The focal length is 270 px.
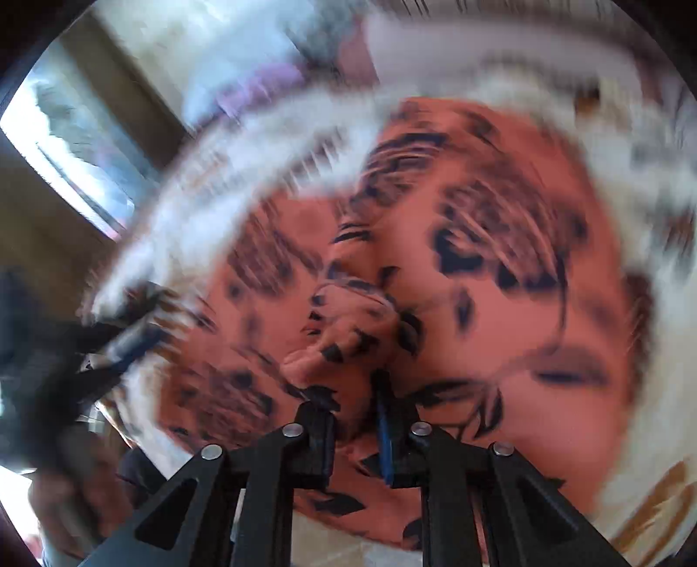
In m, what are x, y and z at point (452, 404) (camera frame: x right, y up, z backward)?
(0.042, -0.042, -0.104)

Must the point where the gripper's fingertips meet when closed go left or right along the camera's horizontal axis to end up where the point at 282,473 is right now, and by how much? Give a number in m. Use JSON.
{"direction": "left", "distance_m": 0.020}

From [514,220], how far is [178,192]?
1.870 ft

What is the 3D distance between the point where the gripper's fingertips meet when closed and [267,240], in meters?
0.150

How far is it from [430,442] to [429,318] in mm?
62

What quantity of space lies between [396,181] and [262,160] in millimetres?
288

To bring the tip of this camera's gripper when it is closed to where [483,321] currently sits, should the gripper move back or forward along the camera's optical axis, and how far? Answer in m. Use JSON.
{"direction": "back", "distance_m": 0.021}

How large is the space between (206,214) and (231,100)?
0.346m

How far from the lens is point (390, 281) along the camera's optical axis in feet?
0.432

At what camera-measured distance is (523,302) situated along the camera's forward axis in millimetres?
102

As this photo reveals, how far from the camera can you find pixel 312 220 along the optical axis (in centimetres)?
21.5

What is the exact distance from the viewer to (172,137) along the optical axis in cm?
80.6

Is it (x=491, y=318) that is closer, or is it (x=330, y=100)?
(x=491, y=318)

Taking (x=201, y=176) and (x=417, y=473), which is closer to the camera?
(x=417, y=473)

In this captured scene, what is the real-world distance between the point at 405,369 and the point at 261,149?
41.0 centimetres

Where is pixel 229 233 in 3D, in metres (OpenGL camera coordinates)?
(-0.143, 0.085, -0.279)

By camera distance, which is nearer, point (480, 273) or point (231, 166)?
point (480, 273)

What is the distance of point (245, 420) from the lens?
14.9 cm

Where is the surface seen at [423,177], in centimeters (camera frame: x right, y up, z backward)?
(4.1, 7.6, -14.1)

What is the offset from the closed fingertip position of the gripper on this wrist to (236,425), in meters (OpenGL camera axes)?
(-0.076, -0.040, -0.020)

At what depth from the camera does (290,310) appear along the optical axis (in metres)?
0.178

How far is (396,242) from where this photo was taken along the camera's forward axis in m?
0.136

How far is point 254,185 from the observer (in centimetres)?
31.2

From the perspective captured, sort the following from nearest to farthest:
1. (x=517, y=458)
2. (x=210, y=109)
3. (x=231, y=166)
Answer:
(x=517, y=458), (x=231, y=166), (x=210, y=109)

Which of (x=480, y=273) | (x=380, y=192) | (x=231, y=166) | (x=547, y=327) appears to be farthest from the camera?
(x=231, y=166)

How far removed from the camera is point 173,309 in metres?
0.245

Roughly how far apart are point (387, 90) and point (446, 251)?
1.421 feet
